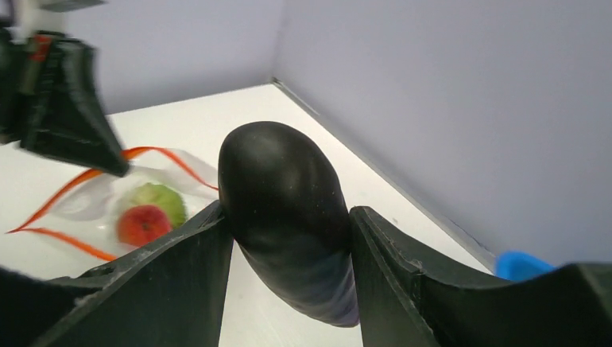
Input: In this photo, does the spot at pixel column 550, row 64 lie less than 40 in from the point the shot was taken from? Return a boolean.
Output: true
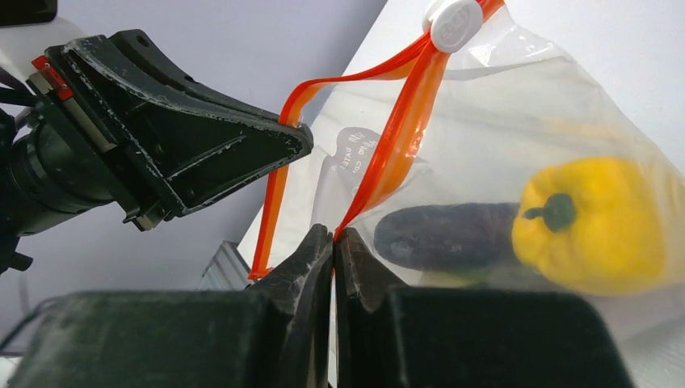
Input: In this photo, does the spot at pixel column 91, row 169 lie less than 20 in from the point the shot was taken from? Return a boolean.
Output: true
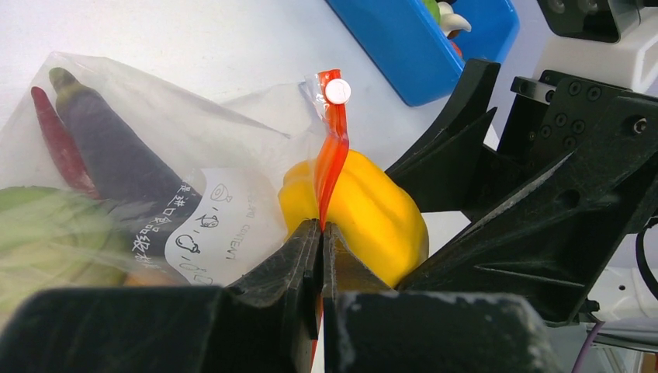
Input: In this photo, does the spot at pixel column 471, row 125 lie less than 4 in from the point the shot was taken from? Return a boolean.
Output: false
